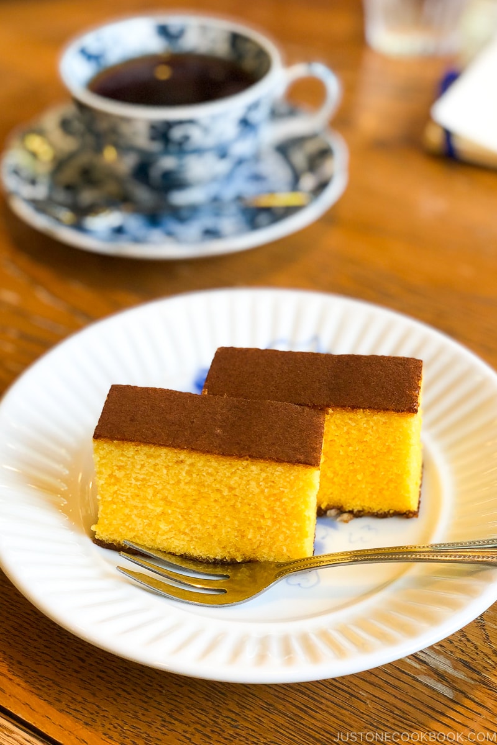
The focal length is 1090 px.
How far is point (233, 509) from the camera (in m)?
0.318
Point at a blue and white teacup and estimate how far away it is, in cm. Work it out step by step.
Pixel: (189, 127)
Edge pixels: (68, 89), (332, 112)
Span in the image = √((332 - 68)² + (112 - 89)²) = 265 px
Real span ≈ 10.8 cm
Depth = focal length · real span / span in the image = 1090 · 10.8 / 265 = 44.4 cm
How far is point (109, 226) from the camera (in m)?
0.429
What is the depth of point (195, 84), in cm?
45.9
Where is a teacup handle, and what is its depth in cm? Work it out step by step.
Pixel: (311, 117)
Edge pixels: (273, 143), (326, 67)
Span in the image = √((326 - 273)² + (143 - 67)²) = 93 px
Real span ≈ 4.0 cm
Depth = focal length · real span / span in the image = 1090 · 4.0 / 93 = 46.9 cm
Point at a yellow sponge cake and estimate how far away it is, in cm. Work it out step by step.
Pixel: (207, 474)
Edge pixels: (95, 459), (317, 490)
Span in the image = √((317 - 95)² + (490 - 459)²) = 224 px
Real span ≈ 6.5 cm
Depth = focal length · real span / span in the image = 1090 · 6.5 / 224 = 31.6 cm
